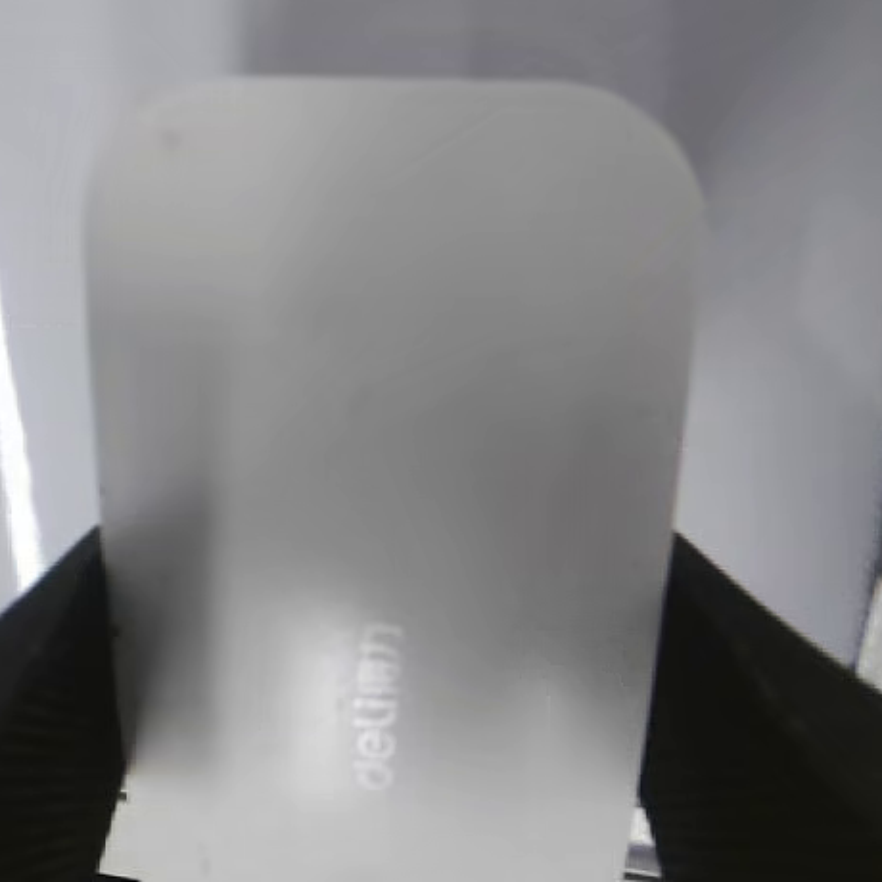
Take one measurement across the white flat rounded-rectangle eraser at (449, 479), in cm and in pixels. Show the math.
True size ≈ 6.3 cm
Edges: (100, 479), (675, 479)
Size in pixels = 675 - 100 = 575 px
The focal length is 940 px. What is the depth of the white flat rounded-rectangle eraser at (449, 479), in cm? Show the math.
Distance from the camera = focal length · true size / size in pixels = 940 · 6.3 / 575 = 10.3 cm
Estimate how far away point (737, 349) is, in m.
0.18
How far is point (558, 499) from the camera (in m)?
0.10
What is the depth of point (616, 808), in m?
0.11
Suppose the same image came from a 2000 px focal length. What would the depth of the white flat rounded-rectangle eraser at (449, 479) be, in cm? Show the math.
Distance from the camera = focal length · true size / size in pixels = 2000 · 6.3 / 575 = 21.9 cm
